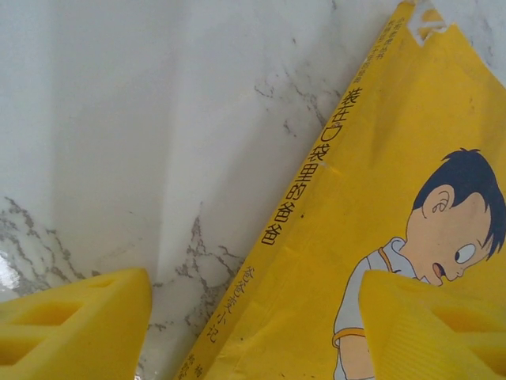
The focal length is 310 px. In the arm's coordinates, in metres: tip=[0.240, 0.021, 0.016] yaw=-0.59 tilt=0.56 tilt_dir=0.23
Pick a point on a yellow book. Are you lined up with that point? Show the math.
Yellow book: at (396, 191)
Spot straight below the gripper: (255, 285)
Gap right in the picture ≈ 0.052 m
Gap up in the picture ≈ 0.027 m
Picture right, in the arm's axes = (cos(yaw), sin(yaw)) = (cos(-0.59), sin(-0.59)) = (0.831, -0.556)
Picture up, in the arm's axes = (-sin(yaw), cos(yaw)) = (0.556, 0.831)
Move = gap right × picture right + gap up × picture up = 0.052 × (0.831, -0.556) + 0.027 × (0.556, 0.831) = (0.058, -0.006) m
Goal = tip + move = (0.240, 0.021) + (0.058, -0.006) = (0.298, 0.015) m
Distance to move = √(0.058² + (-0.006)²) = 0.058 m
Lined up (within 0.02 m)? 0.058 ≥ 0.02, so no
